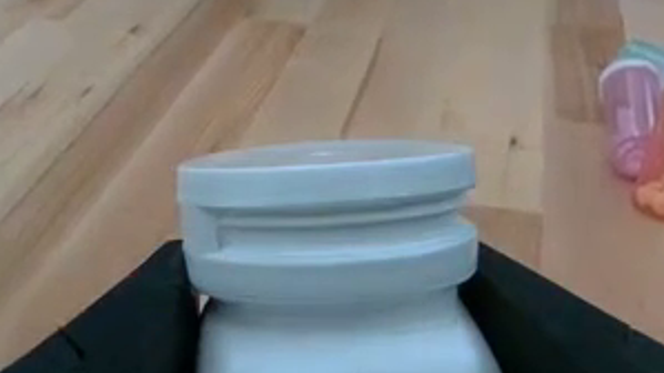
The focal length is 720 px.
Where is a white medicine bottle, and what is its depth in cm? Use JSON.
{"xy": [338, 327], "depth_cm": 8.2}
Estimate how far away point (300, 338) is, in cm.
8.2
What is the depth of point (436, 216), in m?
0.086
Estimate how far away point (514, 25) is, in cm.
42.0
